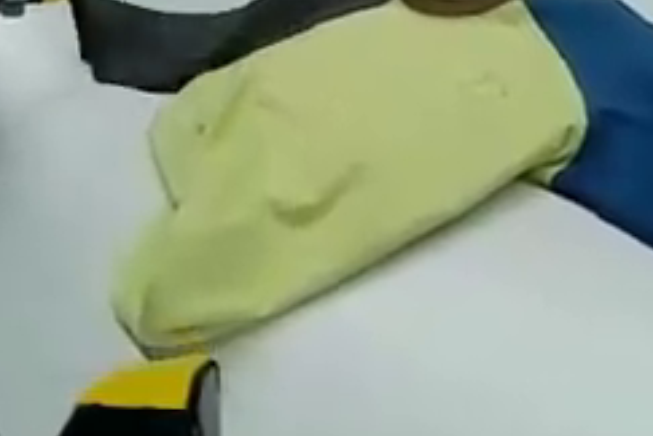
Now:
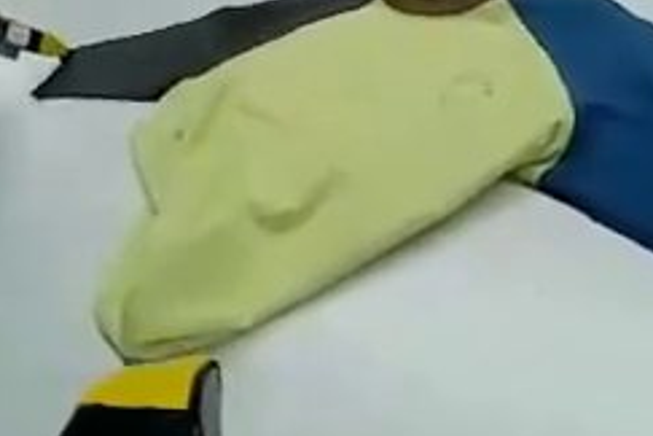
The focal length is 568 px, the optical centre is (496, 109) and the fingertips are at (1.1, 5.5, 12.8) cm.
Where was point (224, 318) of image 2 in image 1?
[242, 309]
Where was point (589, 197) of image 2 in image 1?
[601, 199]
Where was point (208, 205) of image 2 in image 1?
[228, 199]
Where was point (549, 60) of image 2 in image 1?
[564, 63]
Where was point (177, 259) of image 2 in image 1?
[196, 252]
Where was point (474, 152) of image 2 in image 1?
[489, 151]
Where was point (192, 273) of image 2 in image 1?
[210, 265]
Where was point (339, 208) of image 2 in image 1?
[358, 203]
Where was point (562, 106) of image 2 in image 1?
[576, 109]
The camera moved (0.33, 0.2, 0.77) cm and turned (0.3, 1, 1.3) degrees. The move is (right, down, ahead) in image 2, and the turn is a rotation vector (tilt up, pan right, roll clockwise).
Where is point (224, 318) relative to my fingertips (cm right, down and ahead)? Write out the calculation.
In image 1: (242, 309)
Lens distortion: too large to triangulate
Depth ≈ 21.6 cm
Right of the camera ≈ -11.9 cm
Down from the camera ≈ 9.2 cm
Offset = (right, down, depth) - fingertips = (-11.9, 9.2, 21.6) - (1.1, 5.5, 12.8) = (-13.0, 3.7, 8.8) cm
Would closing now pinch that exact spot? no
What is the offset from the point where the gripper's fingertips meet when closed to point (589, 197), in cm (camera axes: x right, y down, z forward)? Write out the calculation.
In image 1: (601, 199)
Lens distortion: small
With the camera's turn undone = (601, 199) rotated by (-0.3, -1, -1.3) degrees = (593, 199)
Shift in x = 593 - 589 = 4 px, too small to triangulate
Depth ≈ 24.9 cm
Right of the camera = (x - centre x) × depth / focal length = (589 - 496) × 24.9 / 568 = 4.1 cm
Down from the camera = (y - centre y) × depth / focal length = (197 - 109) × 24.9 / 568 = 3.9 cm
Offset = (right, down, depth) - fingertips = (4.1, 3.9, 24.9) - (1.1, 5.5, 12.8) = (3.0, -1.6, 12.1) cm
Would closing now pinch that exact spot? no
